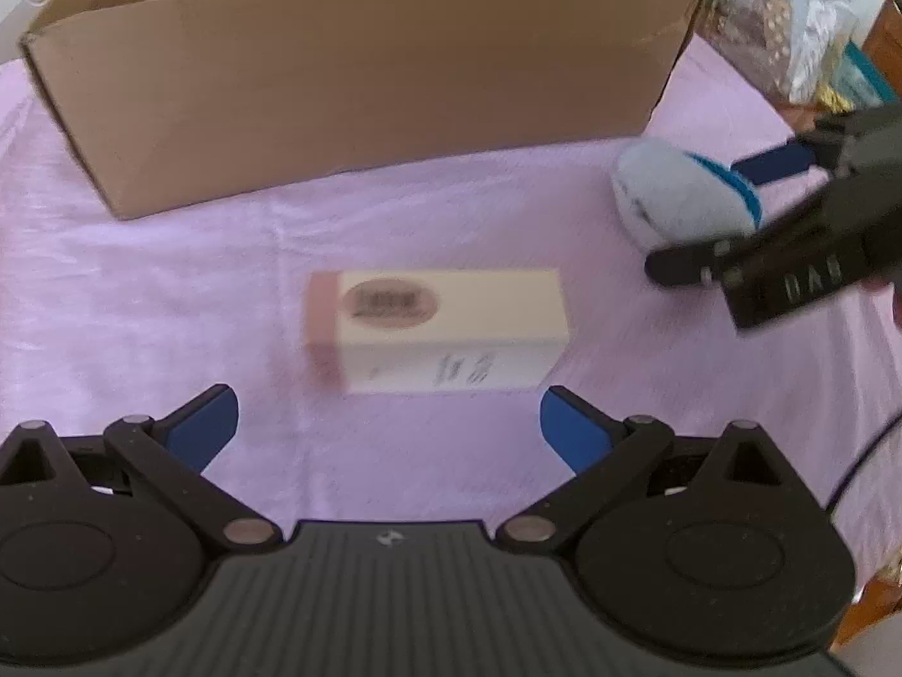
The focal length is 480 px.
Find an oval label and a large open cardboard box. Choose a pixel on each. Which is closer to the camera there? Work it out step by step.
Oval label: at (390, 302), depth ≈ 13.3 cm
Large open cardboard box: at (357, 58), depth ≈ 16.0 cm
Comparison: 13.3 < 16.0
Closer to the camera: oval label
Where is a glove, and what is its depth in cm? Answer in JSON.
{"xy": [684, 196], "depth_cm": 17.3}
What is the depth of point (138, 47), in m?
0.13
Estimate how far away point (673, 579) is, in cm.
4.4
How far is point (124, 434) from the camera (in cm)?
8.3
